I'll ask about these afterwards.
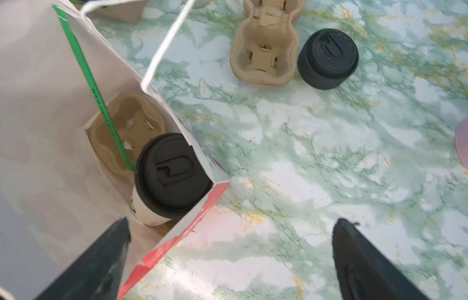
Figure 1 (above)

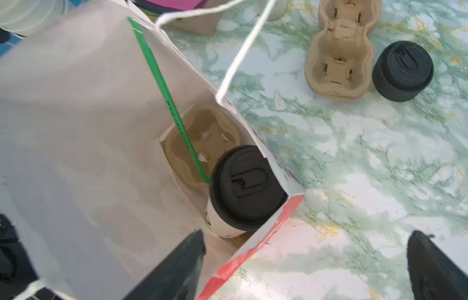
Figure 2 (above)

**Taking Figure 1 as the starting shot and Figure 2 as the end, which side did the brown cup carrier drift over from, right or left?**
Left.

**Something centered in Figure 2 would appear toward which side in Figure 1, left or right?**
Left.

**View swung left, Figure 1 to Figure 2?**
Yes.

